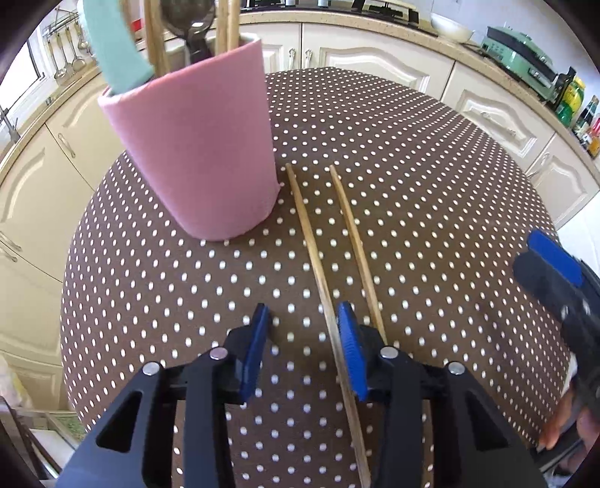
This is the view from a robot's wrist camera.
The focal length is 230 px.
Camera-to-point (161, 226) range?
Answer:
It's 15.1 cm away.
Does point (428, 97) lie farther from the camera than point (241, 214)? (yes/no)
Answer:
Yes.
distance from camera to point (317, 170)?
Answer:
Its depth is about 17.6 cm.
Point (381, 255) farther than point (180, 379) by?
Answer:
Point (381, 255) sits 7.8 cm further back.
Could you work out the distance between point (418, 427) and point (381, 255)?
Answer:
roughly 11.2 cm
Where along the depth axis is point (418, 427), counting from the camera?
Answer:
Point (418, 427) sits about 4.2 cm away.
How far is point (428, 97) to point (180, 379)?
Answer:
About 43.1 cm.
